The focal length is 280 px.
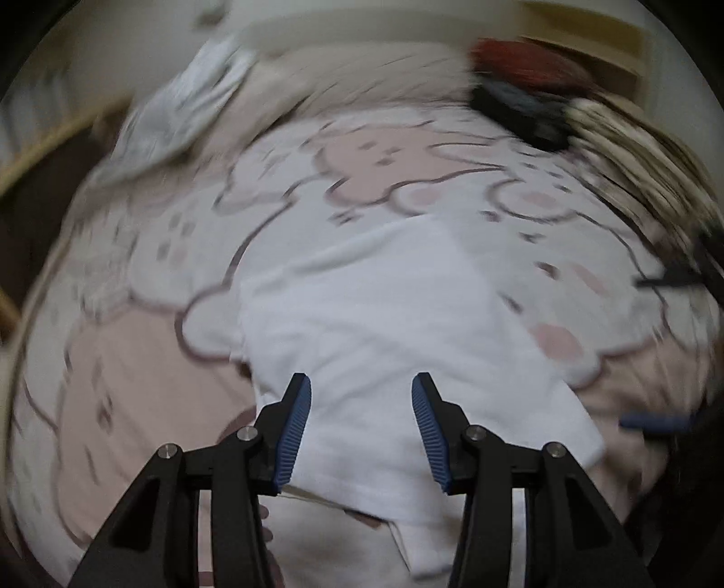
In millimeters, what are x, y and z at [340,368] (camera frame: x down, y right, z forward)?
(41, -13, 189)

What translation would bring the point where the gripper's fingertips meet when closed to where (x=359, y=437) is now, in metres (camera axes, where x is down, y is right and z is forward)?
(0.044, 0.001, 0.027)

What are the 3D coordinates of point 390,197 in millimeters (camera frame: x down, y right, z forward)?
(-137, 39, 321)

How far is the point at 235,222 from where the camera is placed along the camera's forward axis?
329 mm

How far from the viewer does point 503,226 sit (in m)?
0.270

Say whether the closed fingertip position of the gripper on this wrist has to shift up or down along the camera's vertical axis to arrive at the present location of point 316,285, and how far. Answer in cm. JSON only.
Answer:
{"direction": "up", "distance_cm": 5.5}

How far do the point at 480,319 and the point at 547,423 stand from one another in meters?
0.096

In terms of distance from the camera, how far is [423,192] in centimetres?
32.3

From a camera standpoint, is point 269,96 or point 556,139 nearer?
point 556,139

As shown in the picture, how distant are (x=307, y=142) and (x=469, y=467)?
57.5 centimetres

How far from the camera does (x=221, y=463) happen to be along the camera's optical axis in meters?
0.061

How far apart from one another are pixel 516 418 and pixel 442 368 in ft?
0.206

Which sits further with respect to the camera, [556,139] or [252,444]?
[556,139]

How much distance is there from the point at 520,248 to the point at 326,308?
0.205 metres

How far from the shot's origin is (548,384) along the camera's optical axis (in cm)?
15.7

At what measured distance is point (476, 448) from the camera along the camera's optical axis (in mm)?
67

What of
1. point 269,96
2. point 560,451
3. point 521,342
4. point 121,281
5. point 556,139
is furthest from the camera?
point 269,96

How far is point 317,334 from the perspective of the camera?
0.209m

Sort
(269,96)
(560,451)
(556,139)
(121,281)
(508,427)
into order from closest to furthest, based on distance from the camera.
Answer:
(560,451) < (508,427) < (121,281) < (556,139) < (269,96)

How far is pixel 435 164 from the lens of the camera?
1.223 feet

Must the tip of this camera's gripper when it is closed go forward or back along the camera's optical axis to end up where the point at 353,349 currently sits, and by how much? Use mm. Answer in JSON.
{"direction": "forward", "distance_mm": 67}

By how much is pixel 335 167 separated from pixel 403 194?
0.135 m

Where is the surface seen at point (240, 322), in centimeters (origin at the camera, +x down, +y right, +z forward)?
(1.2, -10.2, 22.4)

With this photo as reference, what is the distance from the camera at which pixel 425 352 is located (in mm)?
190

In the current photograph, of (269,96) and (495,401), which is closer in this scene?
(495,401)

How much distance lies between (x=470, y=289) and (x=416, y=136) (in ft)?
1.287

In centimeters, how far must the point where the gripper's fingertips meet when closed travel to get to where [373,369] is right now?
5.7
